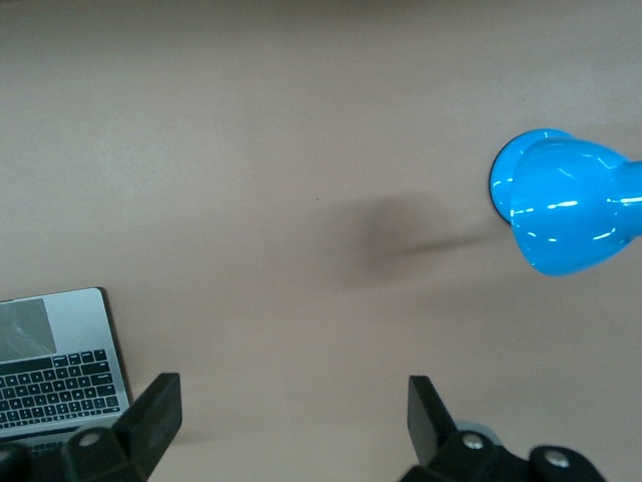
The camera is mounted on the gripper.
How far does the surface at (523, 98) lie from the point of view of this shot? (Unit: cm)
52.4 cm
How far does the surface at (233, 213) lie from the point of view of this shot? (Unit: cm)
54.5 cm
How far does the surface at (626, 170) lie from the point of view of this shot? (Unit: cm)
27.5 cm
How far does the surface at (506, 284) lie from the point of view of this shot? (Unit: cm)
56.2 cm
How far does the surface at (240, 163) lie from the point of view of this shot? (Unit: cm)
53.5 cm
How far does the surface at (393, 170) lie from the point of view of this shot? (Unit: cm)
53.7 cm
